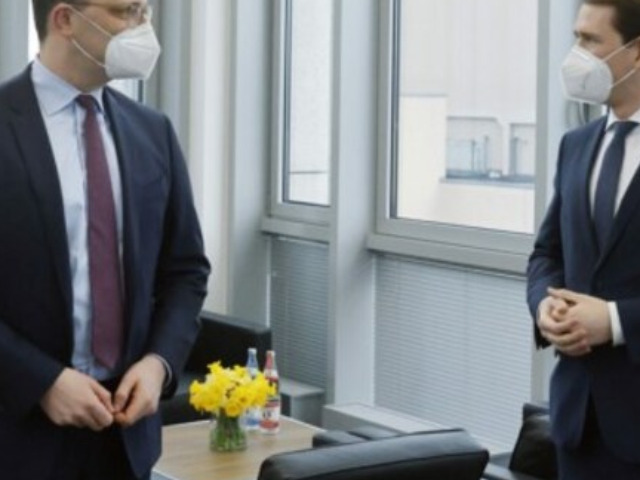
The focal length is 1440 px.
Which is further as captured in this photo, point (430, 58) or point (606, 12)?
point (430, 58)

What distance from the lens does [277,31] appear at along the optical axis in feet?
22.5

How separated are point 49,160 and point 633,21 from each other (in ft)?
3.56

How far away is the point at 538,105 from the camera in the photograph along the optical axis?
5148 millimetres

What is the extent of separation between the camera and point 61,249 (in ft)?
7.59

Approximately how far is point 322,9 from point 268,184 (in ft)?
2.90

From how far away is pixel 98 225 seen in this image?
238cm

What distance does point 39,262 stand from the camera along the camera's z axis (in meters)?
2.32

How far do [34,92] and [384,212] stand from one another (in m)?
3.92

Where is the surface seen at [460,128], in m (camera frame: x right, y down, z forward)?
(0.57, -0.45, 5.82)

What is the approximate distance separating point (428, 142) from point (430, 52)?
1.24 feet

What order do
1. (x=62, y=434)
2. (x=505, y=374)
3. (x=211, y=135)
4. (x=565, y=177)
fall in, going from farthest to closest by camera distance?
(x=211, y=135), (x=505, y=374), (x=565, y=177), (x=62, y=434)

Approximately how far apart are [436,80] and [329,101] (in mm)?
733

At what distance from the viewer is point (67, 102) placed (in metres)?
2.43

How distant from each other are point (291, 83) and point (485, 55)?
1.41m

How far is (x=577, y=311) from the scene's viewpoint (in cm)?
254

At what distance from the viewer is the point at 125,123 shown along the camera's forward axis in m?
2.49

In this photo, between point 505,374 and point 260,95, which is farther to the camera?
point 260,95

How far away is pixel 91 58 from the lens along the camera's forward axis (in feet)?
7.97

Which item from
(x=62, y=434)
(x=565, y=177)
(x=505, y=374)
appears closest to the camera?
(x=62, y=434)

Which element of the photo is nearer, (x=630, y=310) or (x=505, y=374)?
(x=630, y=310)

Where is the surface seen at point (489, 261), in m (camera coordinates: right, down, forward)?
(0.65, 0.08, 5.54)

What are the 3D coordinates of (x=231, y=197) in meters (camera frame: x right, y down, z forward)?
(-0.42, -0.20, 6.85)
